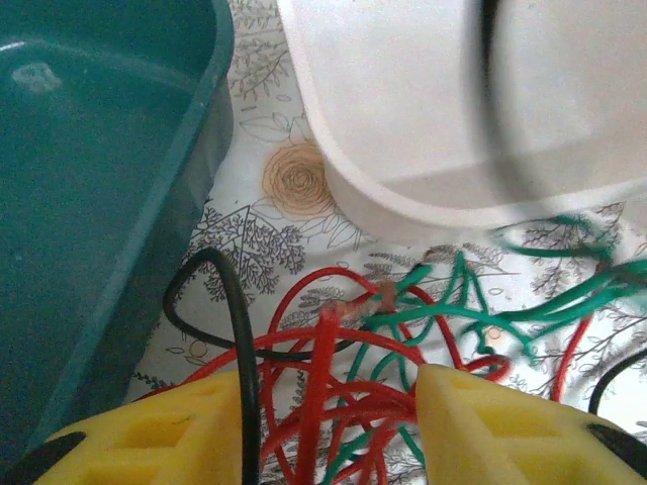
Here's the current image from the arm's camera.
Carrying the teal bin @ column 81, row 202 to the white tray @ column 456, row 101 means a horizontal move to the right in the frame.
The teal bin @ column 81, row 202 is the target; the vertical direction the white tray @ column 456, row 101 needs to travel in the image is down.
